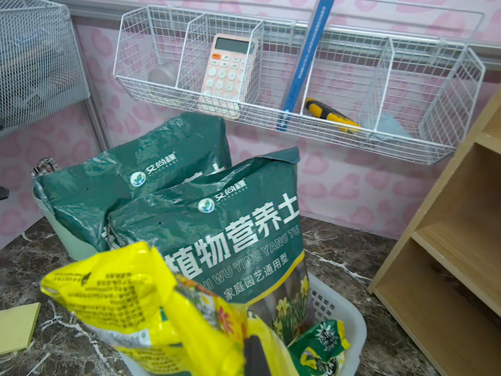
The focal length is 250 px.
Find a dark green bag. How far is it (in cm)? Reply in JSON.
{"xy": [183, 151], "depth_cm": 32.0}
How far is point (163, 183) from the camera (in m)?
0.303
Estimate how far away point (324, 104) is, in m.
0.474
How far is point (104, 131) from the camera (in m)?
0.760
